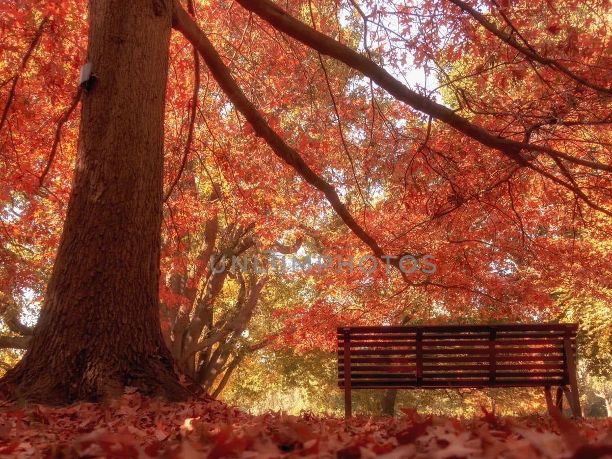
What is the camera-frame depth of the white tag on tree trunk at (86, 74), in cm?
319.3
